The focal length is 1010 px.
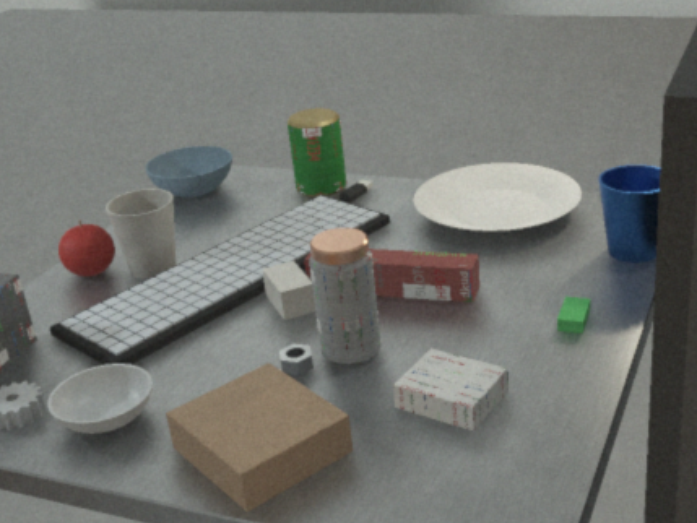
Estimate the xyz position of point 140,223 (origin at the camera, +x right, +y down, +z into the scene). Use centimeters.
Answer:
(-24.9, -4.6, 122.2)

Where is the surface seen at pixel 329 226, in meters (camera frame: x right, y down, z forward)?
(-0.025, -0.045, 1.312)

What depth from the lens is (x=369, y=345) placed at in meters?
1.034

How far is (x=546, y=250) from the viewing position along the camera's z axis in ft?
4.027

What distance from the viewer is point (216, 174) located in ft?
4.788

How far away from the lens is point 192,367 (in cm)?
107.0

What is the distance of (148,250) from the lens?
1.245 metres

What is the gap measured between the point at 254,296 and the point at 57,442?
30.4cm

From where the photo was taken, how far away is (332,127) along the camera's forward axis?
4.611 ft

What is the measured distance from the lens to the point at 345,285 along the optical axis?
99.4 centimetres

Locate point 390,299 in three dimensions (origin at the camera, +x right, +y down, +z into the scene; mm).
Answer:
(48, 44, 1158)

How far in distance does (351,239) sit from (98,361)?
316mm

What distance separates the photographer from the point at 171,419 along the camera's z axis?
36.34 inches

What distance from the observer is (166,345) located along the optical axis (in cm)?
111.5

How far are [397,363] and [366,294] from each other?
8.3cm

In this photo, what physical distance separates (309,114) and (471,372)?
1.945ft
